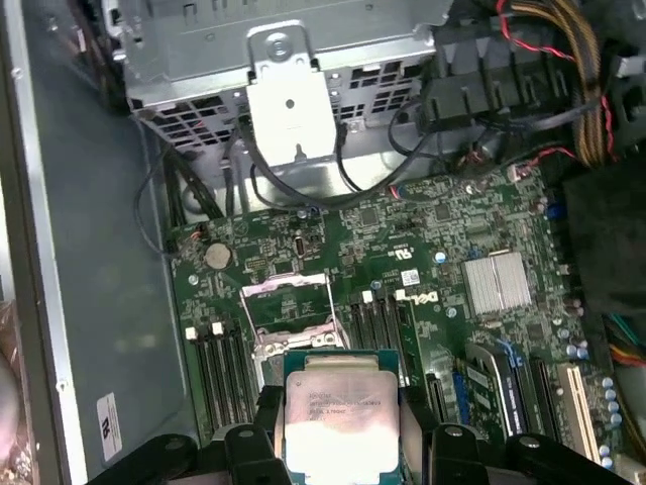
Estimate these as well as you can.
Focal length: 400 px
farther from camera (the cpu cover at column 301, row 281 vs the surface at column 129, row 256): The cpu cover at column 301, row 281.
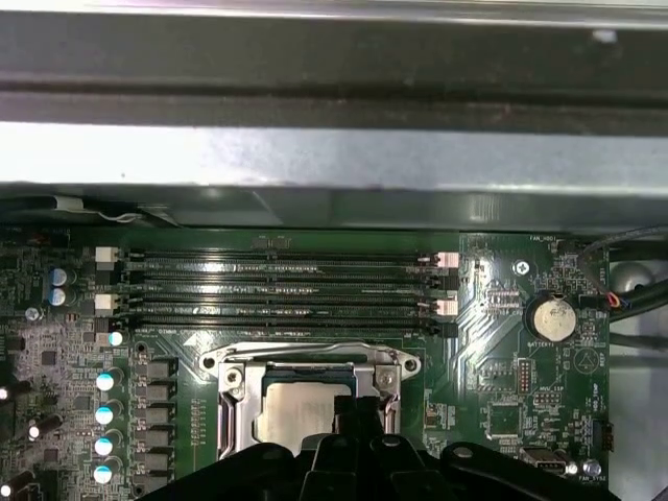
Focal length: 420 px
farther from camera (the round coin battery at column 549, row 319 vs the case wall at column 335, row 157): The round coin battery.
